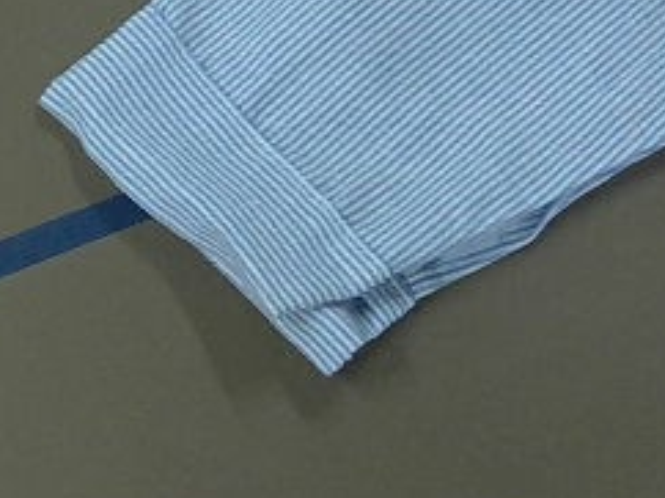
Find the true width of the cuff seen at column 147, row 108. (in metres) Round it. 0.04 m
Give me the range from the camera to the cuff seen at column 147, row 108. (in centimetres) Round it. 36 cm
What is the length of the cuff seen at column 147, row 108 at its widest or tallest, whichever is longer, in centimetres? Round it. 11 cm
